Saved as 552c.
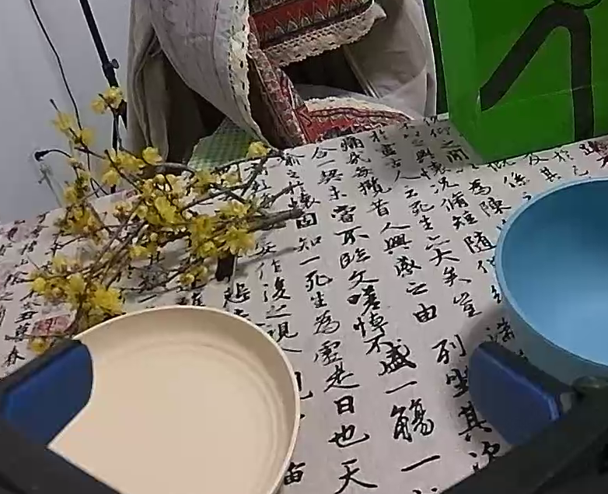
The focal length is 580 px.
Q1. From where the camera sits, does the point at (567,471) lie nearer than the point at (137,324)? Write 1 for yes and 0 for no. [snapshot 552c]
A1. 1

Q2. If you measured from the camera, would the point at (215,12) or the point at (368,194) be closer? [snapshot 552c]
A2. the point at (368,194)

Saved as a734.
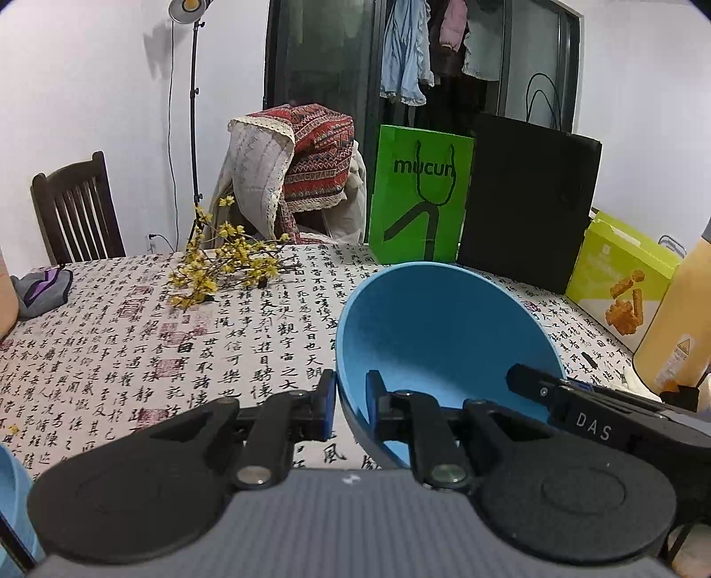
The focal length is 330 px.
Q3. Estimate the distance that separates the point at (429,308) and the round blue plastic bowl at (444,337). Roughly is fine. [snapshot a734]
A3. 27 mm

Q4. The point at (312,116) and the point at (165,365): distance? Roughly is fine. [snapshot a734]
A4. 1027 mm

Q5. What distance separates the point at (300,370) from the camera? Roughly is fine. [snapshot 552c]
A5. 368 mm

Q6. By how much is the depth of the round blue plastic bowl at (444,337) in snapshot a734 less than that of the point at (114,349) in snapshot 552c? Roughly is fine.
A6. 159 mm

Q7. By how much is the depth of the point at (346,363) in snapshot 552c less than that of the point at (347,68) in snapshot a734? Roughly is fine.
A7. 1405 mm

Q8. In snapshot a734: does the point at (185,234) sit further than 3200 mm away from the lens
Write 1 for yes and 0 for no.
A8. 0

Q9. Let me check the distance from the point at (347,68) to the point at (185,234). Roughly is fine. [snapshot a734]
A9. 1456 mm

